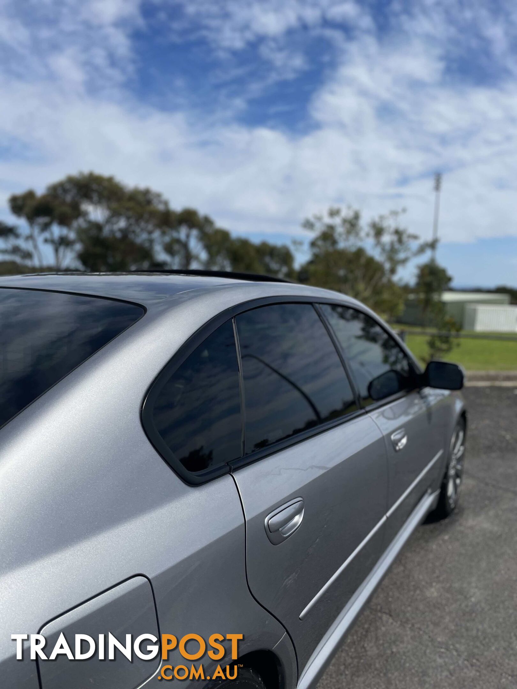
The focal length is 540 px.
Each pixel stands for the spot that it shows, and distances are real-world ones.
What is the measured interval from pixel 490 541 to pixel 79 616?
3.32 m

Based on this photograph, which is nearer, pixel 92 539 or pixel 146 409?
pixel 92 539

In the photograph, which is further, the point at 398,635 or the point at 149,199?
the point at 149,199

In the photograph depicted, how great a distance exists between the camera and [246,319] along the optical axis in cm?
192

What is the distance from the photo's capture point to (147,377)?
1405 millimetres

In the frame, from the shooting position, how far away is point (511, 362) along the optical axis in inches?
564

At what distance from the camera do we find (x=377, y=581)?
243 cm

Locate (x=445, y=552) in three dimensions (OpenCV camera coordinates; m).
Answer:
(1.21, 1.35, 3.47)

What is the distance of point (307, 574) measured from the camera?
5.66ft

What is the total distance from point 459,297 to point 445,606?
215ft

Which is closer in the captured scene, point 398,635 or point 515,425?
point 398,635

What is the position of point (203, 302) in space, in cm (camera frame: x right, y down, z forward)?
(-17, -13, 170)

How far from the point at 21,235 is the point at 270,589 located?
4527 cm

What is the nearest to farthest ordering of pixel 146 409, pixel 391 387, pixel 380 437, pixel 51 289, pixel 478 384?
1. pixel 146 409
2. pixel 51 289
3. pixel 380 437
4. pixel 391 387
5. pixel 478 384

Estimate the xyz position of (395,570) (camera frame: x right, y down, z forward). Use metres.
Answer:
(0.83, 1.37, 3.25)

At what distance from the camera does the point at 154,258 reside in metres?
43.2

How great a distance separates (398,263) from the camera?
22.5 meters

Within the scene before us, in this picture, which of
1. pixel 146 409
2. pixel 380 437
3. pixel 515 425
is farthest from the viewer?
pixel 515 425

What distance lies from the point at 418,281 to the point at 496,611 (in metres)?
24.6

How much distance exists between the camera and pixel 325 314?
253 centimetres

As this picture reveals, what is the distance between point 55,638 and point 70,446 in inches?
14.9

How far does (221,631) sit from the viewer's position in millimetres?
1323

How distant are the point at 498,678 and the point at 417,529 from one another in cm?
144
